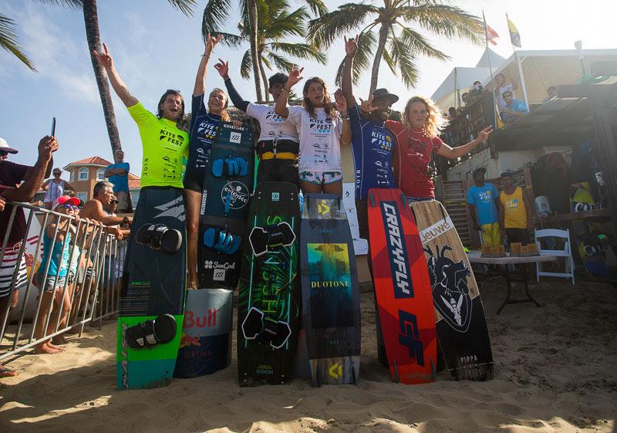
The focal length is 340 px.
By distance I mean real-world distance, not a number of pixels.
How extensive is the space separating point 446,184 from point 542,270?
11.0 ft

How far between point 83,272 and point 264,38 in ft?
42.3

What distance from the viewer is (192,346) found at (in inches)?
101

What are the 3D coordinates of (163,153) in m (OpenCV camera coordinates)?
(-1.27, -0.55, 2.97)

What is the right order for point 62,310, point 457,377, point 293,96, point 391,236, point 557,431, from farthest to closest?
point 293,96 → point 62,310 → point 391,236 → point 457,377 → point 557,431

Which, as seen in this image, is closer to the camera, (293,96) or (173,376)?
(173,376)

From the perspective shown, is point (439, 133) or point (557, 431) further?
point (439, 133)

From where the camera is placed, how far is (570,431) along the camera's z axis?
64.7 inches

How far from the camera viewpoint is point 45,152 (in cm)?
234

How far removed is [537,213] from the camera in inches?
263

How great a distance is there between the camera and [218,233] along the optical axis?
9.95 ft

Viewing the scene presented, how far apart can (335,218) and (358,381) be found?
4.09 feet

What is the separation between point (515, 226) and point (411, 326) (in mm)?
4522

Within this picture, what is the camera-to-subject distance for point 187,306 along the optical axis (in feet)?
8.60

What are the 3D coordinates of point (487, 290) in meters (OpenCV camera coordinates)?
(3.00, 1.24, 5.68)

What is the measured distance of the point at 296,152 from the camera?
124 inches

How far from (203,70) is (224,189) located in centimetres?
120

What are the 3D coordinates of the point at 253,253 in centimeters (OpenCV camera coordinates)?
(-45, 30, 274)

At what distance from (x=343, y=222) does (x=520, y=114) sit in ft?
21.8

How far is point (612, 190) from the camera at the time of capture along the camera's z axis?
347cm

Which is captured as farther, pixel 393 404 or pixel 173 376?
pixel 173 376

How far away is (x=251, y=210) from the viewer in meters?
2.89

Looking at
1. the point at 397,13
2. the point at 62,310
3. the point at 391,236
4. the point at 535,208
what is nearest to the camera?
the point at 391,236
